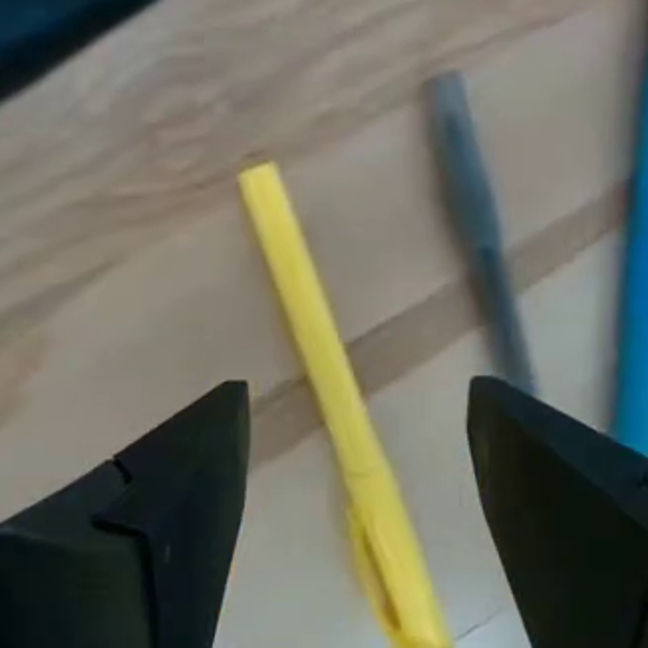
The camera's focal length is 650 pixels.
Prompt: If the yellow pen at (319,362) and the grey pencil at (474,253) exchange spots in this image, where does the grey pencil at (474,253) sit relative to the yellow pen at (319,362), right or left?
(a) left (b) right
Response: (a)

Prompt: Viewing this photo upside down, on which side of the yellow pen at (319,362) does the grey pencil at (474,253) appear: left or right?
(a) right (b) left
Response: (b)

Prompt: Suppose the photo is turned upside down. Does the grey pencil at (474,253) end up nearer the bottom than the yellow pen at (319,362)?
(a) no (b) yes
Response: (b)

